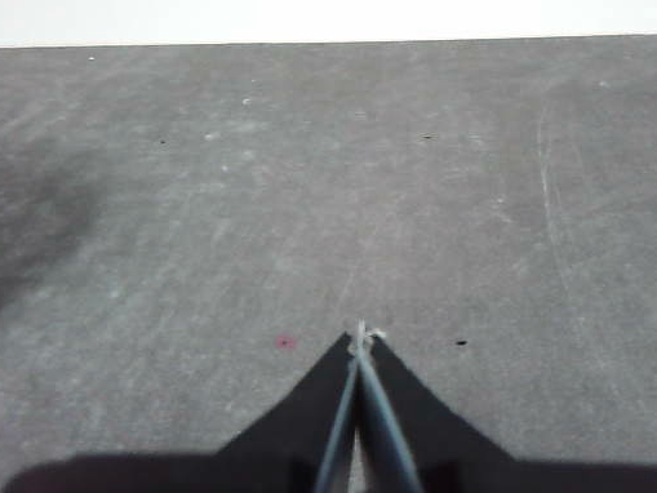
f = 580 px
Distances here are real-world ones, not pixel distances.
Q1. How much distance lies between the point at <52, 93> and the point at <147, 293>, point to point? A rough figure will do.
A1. Straight line: 36 cm.

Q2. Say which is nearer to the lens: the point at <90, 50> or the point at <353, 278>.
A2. Should be the point at <353, 278>.

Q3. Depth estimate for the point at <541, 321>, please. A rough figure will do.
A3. Approximately 29 cm.

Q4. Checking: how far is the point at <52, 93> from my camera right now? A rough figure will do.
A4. Maybe 60 cm.

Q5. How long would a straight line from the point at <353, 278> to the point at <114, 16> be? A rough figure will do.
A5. I'd say 55 cm.

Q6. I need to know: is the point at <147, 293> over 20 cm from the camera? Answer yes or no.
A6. Yes

